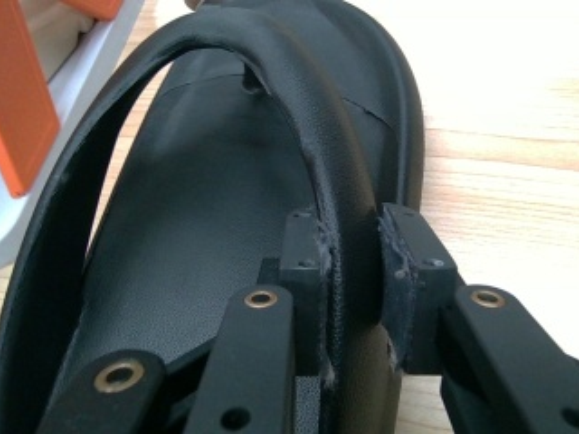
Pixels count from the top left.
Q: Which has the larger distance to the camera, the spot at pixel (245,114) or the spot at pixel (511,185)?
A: spot at pixel (245,114)
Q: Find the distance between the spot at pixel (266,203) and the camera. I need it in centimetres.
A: 15.5
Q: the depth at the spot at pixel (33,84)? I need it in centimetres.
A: 17.3
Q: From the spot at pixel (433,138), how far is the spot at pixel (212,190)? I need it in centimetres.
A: 9.4
